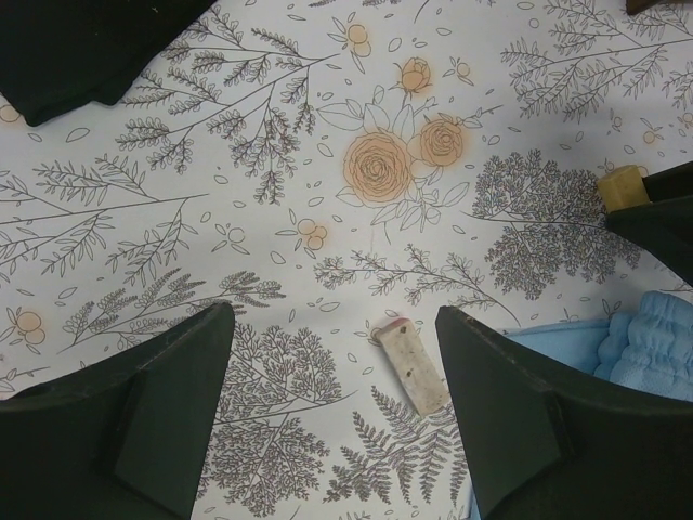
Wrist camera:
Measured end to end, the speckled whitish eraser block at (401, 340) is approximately 2.2 in.
